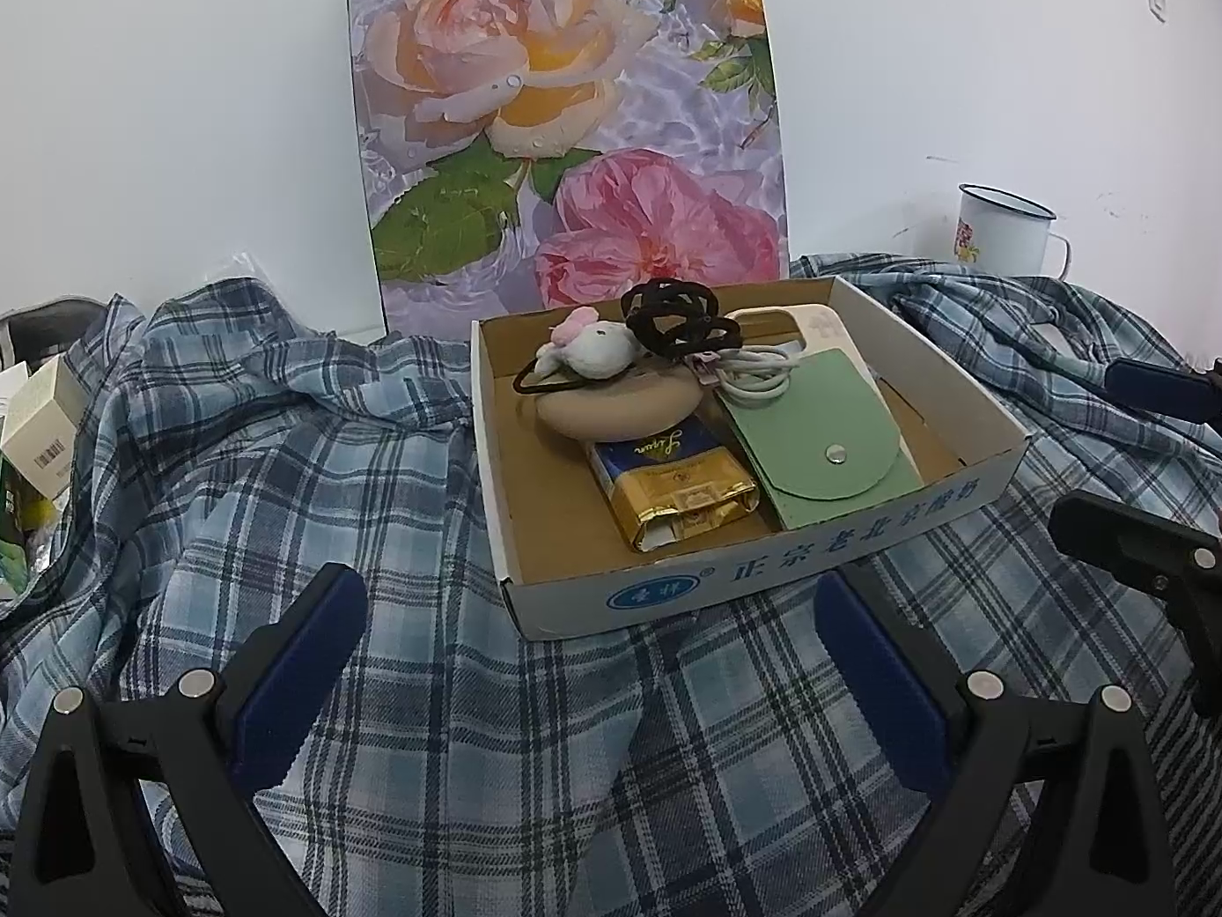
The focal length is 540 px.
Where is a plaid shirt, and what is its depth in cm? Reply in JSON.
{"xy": [687, 785], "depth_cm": 13.5}
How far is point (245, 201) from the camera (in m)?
0.337
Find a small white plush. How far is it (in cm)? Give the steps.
Position in the image: (593, 347)
Edges: (556, 327), (608, 378)
Size in the image = √((608 − 556)² + (378 − 327)²) = 73 px
Actual size ≈ 3.3 cm
Distance = focal length × actual size / size in the image = 540 × 3.3 / 73 = 24.4 cm
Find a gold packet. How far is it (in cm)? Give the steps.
Position in the image: (672, 486)
Edges: (609, 501), (734, 456)
Size in the image = √((734 − 609)² + (501 − 456)²) = 133 px
Actual size ≈ 5.7 cm
Distance = focal length × actual size / size in the image = 540 × 5.7 / 133 = 23.1 cm
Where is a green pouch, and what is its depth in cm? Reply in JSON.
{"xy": [823, 450], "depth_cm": 21.6}
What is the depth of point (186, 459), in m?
0.246
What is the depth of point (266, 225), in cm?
35.3
